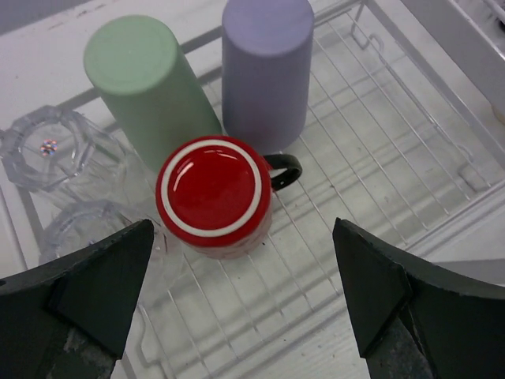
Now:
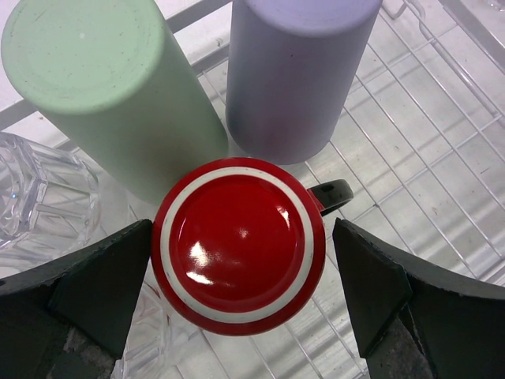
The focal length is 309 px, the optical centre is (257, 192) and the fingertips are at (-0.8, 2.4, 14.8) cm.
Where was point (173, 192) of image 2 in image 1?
[172, 154]
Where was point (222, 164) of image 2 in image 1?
[207, 137]
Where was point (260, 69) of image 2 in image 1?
[238, 82]
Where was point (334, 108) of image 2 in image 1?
[296, 109]
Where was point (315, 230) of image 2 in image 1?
[263, 186]
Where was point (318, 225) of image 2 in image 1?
[266, 182]
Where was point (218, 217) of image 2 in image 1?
[203, 173]
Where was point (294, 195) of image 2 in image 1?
[252, 161]
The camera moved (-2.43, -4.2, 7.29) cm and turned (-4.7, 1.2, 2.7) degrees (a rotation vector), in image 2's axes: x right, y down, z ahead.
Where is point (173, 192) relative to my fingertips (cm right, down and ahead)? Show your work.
Same point in image 1: (172, 154)
Lens distortion: small
Without the rotation = (172, 154) rotated by (4.7, -1.2, -2.7) degrees = (161, 132)
Disparity in y = 132 - 192 = -60 px
Pixels from centre = 132 - 192 = -60 px
Depth = (focal length * move down - pixels from centre * move ahead) / disparity = (309 * (-4.2) - (-60) * 7.29) / (-60) = (-1297.8 - (-437.4)) / (-60) = -860.4 / (-60) = 14.3 cm
Right of the camera = (x - centre x) * depth / focal length = (173 - 257) * 14.3 / 309 = -3.9 cm
Down from the camera = (y - centre y) * depth / focal length = (192 - 192) * 14.3 / 309 = 0.0 cm
From the fingertips = (right, down, depth) - fingertips = (-3.9, 0.0, 14.3) - (-0.8, 2.4, 14.8) = (-3.1, -2.4, -0.5) cm
Would closing now pinch that exact spot? no
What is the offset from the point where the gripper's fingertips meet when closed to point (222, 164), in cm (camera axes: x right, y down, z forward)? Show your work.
Same point in image 1: (207, 137)
Lens distortion: small
Without the rotation = (207, 137) rotated by (4.7, -1.2, -2.7) degrees = (196, 113)
Disparity in y = 113 - 164 = -51 px
Pixels from centre = 113 - 192 = -79 px
Depth = (focal length * move down - pixels from centre * move ahead) / disparity = (309 * (-4.2) - (-79) * 7.29) / (-51) = (-1297.8 - (-575.91)) / (-51) = -721.89 / (-51) = 14.2 cm
Right of the camera = (x - centre x) * depth / focal length = (222 - 257) * 14.2 / 309 = -1.6 cm
Down from the camera = (y - centre y) * depth / focal length = (164 - 192) * 14.2 / 309 = -1.3 cm
From the fingertips = (right, down, depth) - fingertips = (-1.6, -1.3, 14.2) - (-0.8, 2.4, 14.8) = (-0.8, -3.7, -0.6) cm
Would closing now pinch that exact spot? no
